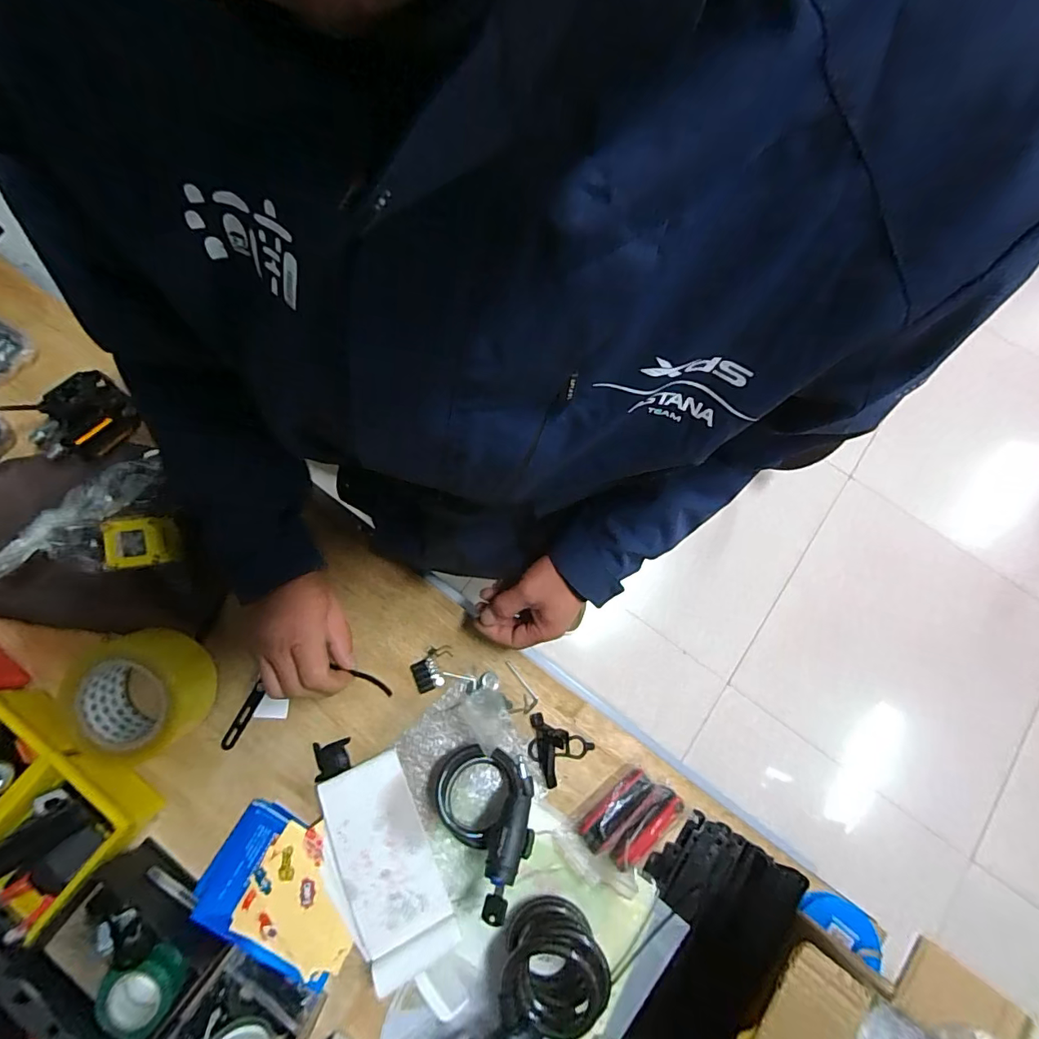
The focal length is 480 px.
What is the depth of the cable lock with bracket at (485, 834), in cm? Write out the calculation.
Edge pixels: (436, 764), (503, 923)
Actual span ≈ 17.0 cm
Apparent span = √((503 - 436)² + (923 - 764)²) = 173 px
Depth = focal length × actual span / apparent span = 480 × 17.0 / 173 = 47.2 cm
